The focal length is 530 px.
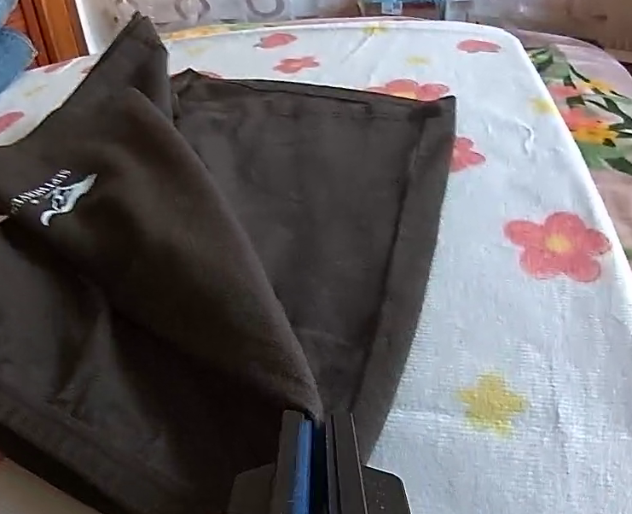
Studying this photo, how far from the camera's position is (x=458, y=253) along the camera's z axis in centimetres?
22.0

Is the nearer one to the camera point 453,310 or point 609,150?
point 453,310

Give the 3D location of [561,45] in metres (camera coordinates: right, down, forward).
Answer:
(0.675, -0.599, 1.350)

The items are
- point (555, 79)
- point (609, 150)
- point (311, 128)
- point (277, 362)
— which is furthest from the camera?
point (555, 79)

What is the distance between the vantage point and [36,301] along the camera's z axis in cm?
19.8

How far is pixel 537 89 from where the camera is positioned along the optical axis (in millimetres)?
345

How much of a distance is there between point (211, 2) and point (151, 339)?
2.252 metres

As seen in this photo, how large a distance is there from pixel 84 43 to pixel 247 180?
240.4 cm

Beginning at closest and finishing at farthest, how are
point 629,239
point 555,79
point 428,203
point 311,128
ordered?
point 428,203, point 311,128, point 629,239, point 555,79

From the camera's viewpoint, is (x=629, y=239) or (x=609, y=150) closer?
(x=629, y=239)

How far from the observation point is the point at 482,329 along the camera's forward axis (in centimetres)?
18.8

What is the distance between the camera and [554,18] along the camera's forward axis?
1.903 metres

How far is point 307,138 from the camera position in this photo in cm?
29.3

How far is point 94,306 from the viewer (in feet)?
0.645

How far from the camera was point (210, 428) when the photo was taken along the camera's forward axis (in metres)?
0.161

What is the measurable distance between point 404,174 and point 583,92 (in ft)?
3.351

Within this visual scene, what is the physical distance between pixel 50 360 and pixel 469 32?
41.9cm

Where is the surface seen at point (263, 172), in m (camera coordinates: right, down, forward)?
(-0.025, -0.042, 0.271)

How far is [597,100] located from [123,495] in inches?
46.05

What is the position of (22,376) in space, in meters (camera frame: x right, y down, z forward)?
(-0.103, 0.040, 0.172)

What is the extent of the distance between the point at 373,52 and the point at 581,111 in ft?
2.473

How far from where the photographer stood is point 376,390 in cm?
16.8

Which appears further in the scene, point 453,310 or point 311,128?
point 311,128
